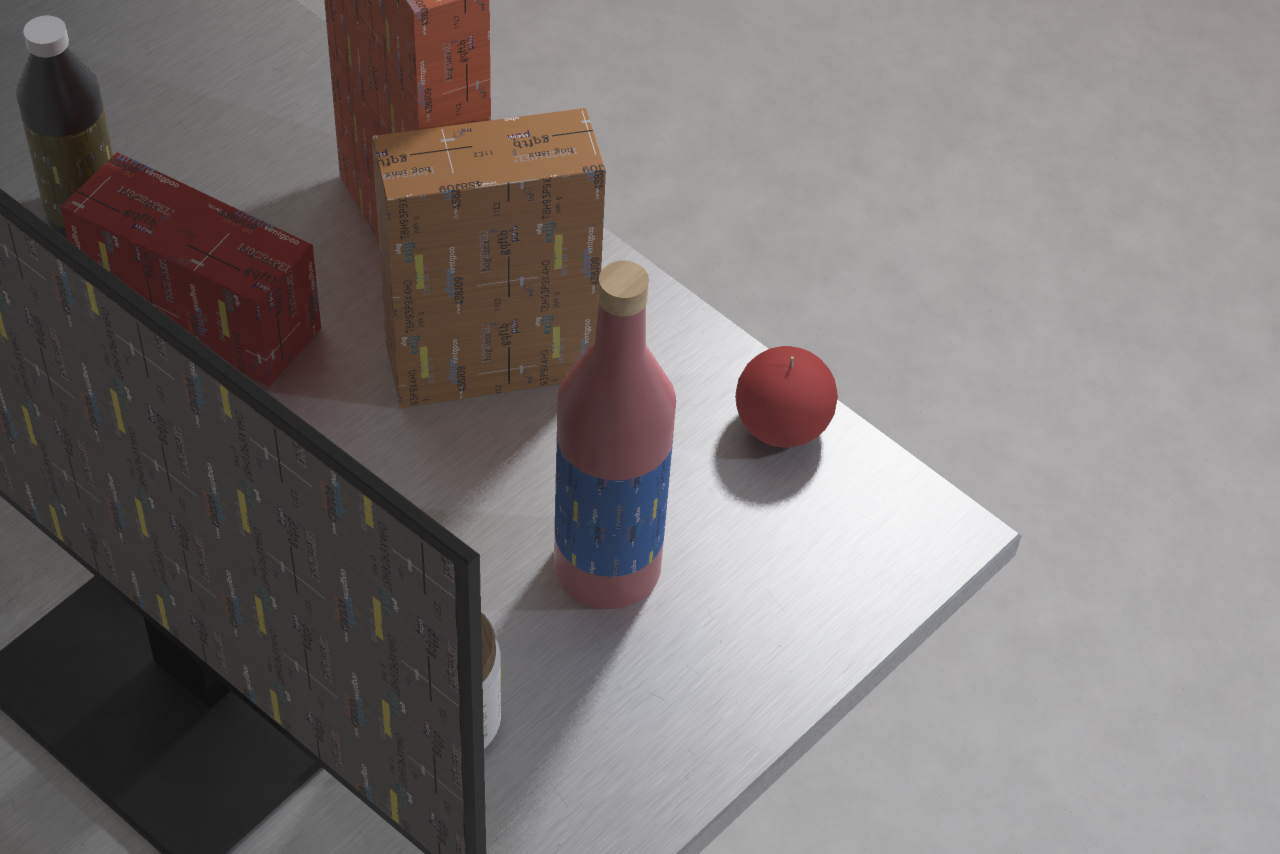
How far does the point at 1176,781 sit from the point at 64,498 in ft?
4.499

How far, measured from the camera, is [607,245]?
1.768m

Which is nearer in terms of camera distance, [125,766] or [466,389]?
[125,766]

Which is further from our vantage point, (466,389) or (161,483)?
(466,389)

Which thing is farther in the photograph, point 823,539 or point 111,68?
point 111,68

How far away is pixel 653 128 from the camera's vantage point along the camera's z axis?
291.9 cm

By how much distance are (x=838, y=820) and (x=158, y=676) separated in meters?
0.996

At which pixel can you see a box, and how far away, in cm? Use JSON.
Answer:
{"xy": [489, 253], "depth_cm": 154.8}

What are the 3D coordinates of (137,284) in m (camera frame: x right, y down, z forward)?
(-0.372, -0.106, 1.660)

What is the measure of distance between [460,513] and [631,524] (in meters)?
0.172

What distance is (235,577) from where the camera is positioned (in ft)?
4.165

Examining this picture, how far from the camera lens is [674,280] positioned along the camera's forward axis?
5.737 ft

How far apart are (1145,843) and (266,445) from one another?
1442 mm

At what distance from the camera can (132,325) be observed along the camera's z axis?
1.148 m

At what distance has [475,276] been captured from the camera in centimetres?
156.3

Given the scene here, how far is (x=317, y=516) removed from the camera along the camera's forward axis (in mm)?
1134

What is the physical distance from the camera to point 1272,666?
244.8 cm

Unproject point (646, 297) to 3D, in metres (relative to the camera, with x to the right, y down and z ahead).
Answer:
(0.004, -0.078, 1.349)
